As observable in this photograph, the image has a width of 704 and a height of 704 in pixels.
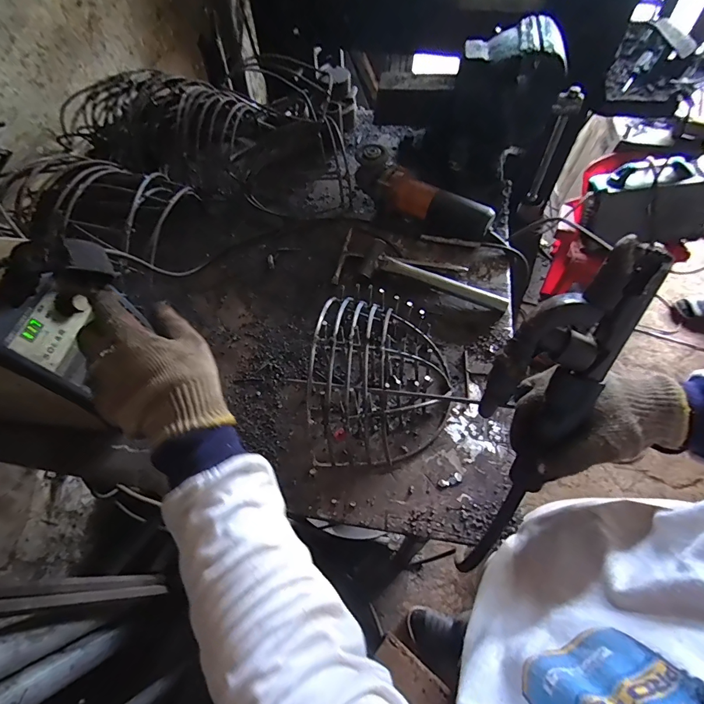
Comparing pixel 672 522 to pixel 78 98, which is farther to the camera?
pixel 78 98

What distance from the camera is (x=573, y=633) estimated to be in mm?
249

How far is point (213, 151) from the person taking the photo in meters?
0.74

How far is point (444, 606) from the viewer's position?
1.15m

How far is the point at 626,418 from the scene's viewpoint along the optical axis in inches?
12.85

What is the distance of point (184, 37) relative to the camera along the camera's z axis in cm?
113.2

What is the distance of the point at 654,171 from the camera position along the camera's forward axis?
132.9 cm

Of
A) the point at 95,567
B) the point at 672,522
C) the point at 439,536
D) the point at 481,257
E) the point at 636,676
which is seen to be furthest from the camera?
the point at 95,567

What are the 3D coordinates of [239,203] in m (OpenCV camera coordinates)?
(-0.216, -0.286, 0.752)

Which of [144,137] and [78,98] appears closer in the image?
[144,137]

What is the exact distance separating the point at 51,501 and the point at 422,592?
40.76 inches

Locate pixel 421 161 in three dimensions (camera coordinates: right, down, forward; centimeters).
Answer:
(14.9, -40.7, 83.4)

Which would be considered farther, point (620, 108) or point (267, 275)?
point (620, 108)

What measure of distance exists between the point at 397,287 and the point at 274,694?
534 mm

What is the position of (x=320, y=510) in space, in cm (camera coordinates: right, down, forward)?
(-3.7, 18.8, 46.1)

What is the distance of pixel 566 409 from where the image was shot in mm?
326

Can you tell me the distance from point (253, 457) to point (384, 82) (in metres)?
0.74

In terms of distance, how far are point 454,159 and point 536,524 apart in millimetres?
631

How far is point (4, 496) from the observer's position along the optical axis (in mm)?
829

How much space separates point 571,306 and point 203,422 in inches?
11.80

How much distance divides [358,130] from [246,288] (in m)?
0.50

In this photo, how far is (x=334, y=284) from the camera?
661 millimetres

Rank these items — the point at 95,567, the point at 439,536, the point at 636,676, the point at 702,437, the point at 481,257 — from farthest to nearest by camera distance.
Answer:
1. the point at 95,567
2. the point at 481,257
3. the point at 439,536
4. the point at 702,437
5. the point at 636,676
